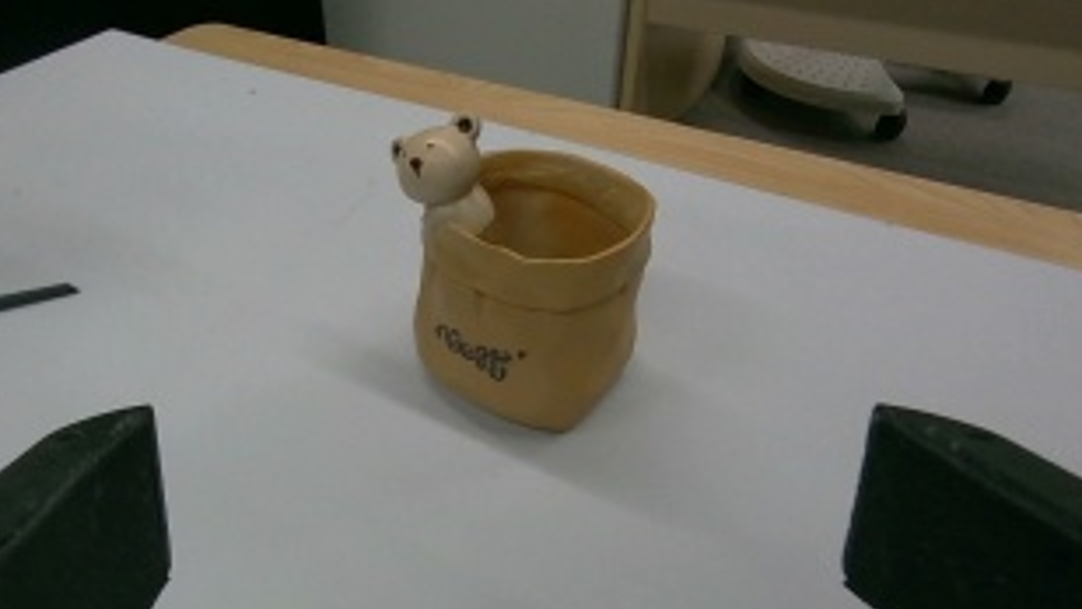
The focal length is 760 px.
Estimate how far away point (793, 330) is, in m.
0.319
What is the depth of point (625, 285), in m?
0.249
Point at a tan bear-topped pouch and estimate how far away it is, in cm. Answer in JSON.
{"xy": [523, 323], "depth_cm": 25.0}
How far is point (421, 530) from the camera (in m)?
0.254
